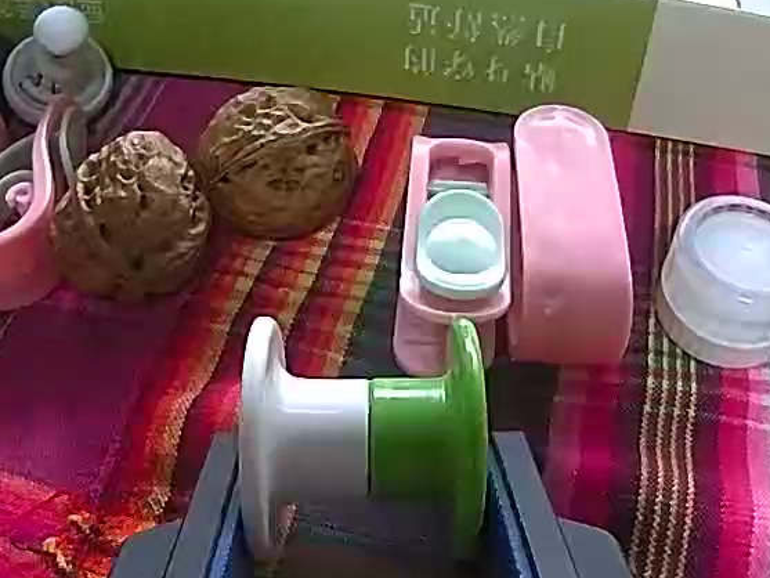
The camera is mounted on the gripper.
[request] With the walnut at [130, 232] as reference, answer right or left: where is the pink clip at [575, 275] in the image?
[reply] right
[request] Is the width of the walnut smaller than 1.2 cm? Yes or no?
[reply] No.
